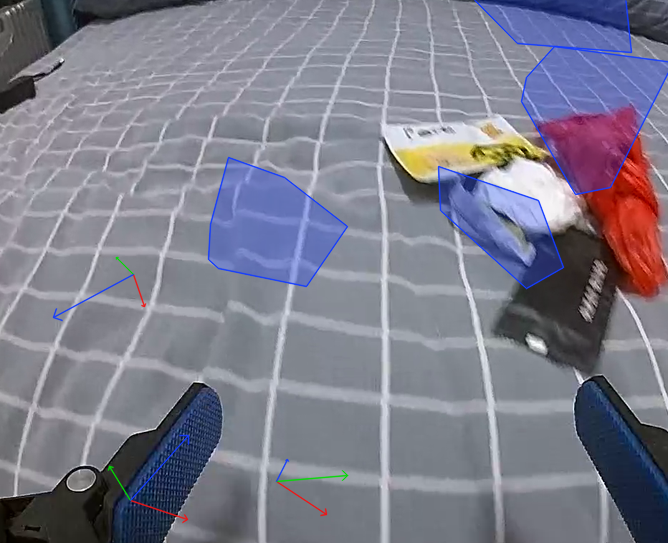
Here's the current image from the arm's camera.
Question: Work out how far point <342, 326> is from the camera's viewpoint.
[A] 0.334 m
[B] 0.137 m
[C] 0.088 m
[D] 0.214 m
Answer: D

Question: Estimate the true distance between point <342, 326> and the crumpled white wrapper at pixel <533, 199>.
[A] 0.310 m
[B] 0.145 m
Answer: B

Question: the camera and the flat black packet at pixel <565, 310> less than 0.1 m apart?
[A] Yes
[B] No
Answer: B

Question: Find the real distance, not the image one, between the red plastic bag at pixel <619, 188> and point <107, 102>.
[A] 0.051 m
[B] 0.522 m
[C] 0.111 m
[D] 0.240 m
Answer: B

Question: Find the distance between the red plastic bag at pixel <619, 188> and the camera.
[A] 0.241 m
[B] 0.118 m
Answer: A

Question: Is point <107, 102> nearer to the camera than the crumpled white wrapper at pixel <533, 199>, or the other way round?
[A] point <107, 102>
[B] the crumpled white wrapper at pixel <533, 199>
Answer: B

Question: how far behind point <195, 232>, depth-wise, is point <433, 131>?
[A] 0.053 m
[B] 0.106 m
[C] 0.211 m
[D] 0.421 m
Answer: A

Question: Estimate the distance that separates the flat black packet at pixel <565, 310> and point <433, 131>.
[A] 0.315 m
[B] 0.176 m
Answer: B

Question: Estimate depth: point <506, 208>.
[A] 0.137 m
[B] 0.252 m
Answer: B

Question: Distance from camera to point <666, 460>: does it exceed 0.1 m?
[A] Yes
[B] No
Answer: B

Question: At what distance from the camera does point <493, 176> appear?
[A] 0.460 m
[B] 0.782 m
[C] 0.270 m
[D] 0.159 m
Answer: C

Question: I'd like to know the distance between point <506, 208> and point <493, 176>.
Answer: 0.030 m

